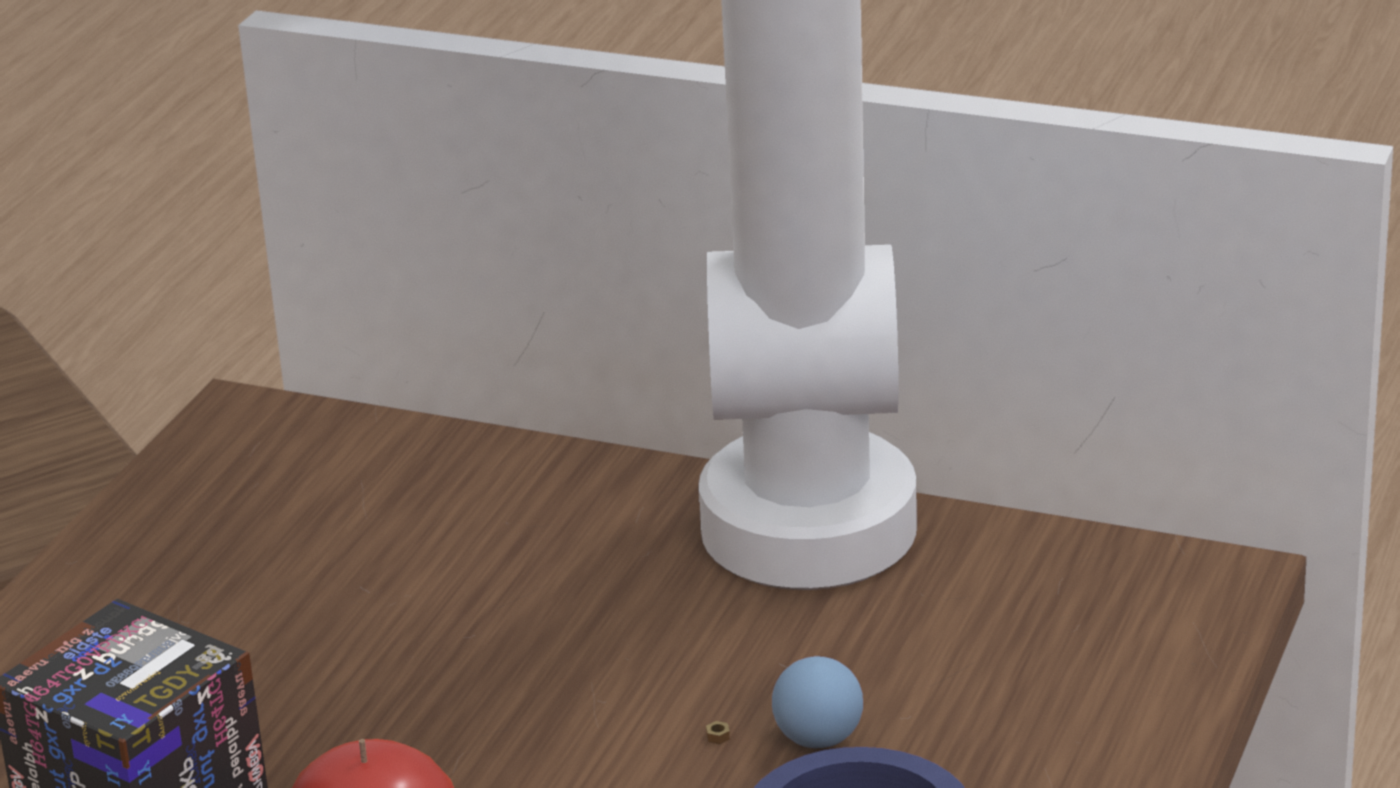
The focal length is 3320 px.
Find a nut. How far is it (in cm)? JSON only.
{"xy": [717, 732], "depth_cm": 146.6}
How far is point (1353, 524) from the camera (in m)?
1.656
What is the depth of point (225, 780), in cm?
134.7
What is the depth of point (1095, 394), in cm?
167.4
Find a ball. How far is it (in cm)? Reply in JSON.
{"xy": [817, 702], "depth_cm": 142.9}
